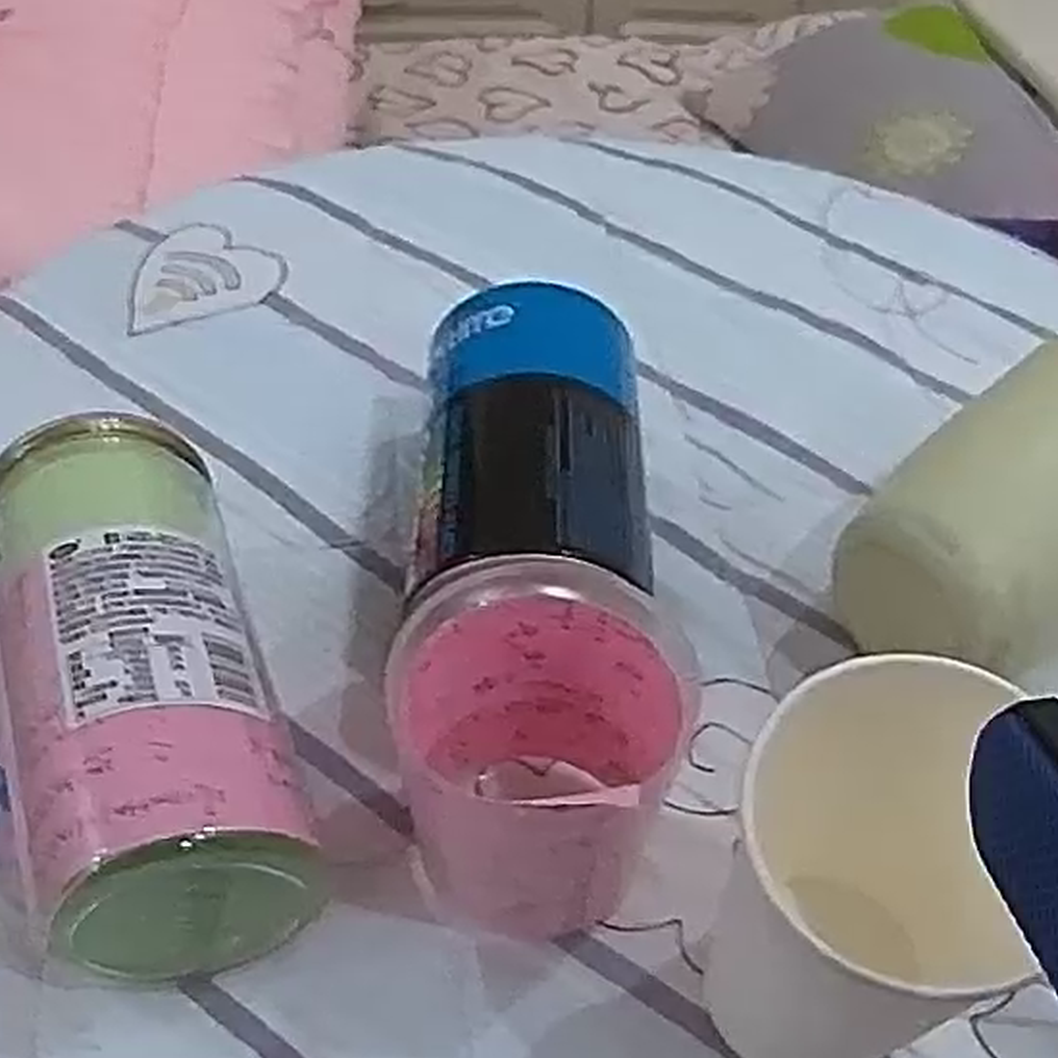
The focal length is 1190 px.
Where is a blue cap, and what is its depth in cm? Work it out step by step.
Pixel: (516, 331)
Endpoints: (434, 338), (632, 348)
Span in pixels = √((632 - 434)² + (348 - 338)²) = 198 px
Real span ≈ 5.8 cm
Depth = focal length × real span / span in pixels = 1190 × 5.8 / 198 = 34.9 cm
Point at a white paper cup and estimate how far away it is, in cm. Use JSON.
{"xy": [880, 835], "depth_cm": 24.5}
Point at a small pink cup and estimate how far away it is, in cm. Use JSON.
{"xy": [537, 687], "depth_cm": 27.7}
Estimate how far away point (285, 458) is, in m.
0.378
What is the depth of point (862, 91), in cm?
125.8
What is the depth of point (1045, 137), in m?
1.165
